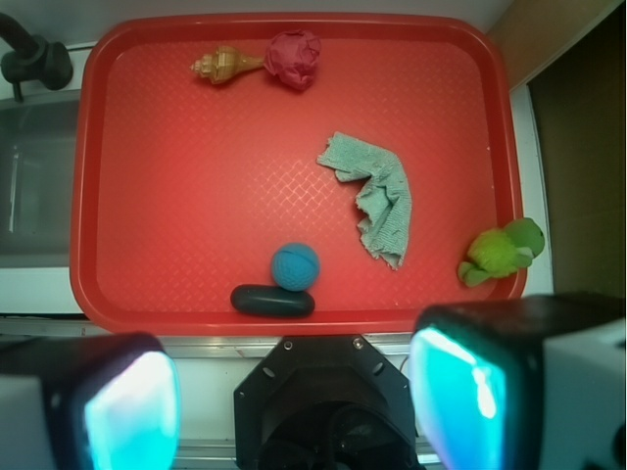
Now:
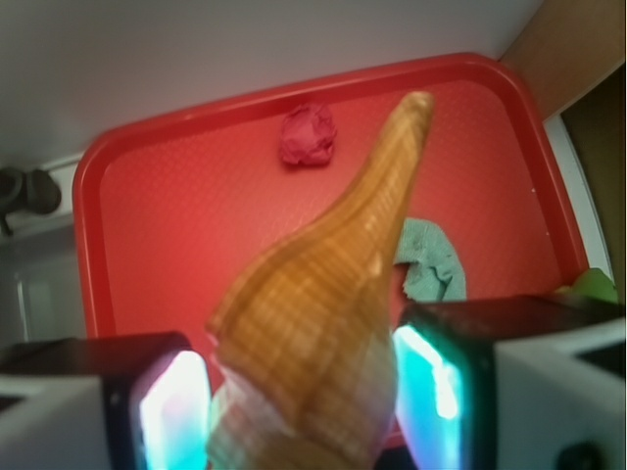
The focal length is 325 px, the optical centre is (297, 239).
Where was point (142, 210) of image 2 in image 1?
[143, 96]
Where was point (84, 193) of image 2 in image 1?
[95, 72]
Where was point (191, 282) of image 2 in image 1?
[173, 165]
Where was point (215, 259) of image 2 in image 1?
[198, 150]
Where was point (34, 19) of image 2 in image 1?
out of view
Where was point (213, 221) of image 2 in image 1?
[203, 117]
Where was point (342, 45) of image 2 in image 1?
out of view
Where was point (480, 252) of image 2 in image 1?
[430, 188]
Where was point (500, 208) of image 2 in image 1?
[455, 156]
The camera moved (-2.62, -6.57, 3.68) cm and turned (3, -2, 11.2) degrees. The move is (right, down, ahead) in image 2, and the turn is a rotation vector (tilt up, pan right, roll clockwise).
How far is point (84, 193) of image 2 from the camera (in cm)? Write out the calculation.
Match in image 1: (95, 72)
Lens distortion: too large to triangulate
Estimated depth ≈ 27.2 cm
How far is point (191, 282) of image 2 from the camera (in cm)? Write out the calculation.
Match in image 1: (173, 165)
Lens distortion: small
With the camera's turn undone = (173, 165) rotated by (-3, 2, -11.2) degrees = (177, 207)
Parallax in y = 207 - 282 = -75 px
Pixels from centre = 207 - 239 = -32 px
Depth = (focal length · move down - pixels from centre · move ahead) / parallax = (325 · (-6.57) - (-32) · 3.68) / (-75) = (-2135.25 - (-117.76)) / (-75) = -2017.49 / (-75) = 26.9 cm
